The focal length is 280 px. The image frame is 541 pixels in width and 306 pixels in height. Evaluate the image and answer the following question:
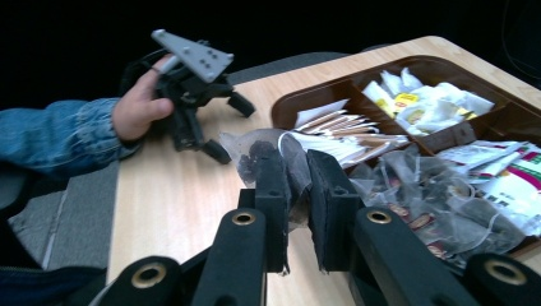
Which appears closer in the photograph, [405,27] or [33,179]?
[33,179]

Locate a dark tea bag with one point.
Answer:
[255,149]

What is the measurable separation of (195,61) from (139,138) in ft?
0.51

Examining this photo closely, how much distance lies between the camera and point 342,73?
47.6 centimetres

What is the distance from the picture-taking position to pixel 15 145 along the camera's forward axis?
0.33 m

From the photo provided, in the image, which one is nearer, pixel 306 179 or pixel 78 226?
pixel 306 179

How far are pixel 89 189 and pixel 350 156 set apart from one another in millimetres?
1261

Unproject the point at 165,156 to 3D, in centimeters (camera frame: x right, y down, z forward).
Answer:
(-14.5, 0.5, 38.3)

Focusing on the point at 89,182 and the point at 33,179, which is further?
the point at 89,182

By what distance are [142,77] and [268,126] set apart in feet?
0.58

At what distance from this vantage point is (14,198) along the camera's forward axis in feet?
1.06

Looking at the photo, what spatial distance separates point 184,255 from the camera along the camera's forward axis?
0.925 feet

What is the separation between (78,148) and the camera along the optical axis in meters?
0.34

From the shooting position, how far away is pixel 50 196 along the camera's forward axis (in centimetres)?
118.5

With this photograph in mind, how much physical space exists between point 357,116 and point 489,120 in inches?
5.75

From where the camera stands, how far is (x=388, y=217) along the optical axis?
2.76 inches

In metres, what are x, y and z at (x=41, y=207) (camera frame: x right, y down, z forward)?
(-0.957, 0.228, 1.152)

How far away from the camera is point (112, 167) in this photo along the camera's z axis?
1.27 meters
